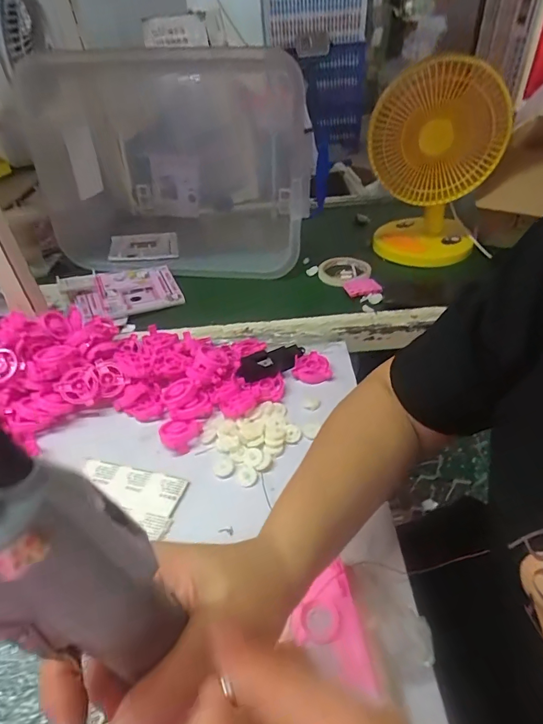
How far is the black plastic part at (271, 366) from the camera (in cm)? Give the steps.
Edge pixels: (237, 371), (303, 354)
Real size ≈ 9.7 cm
Apparent size = √((303 - 237)² + (371 - 354)²) = 68 px
Focal length ≈ 420 px
Depth = focal length · real size / apparent size = 420 · 9.7 / 68 = 59.9 cm
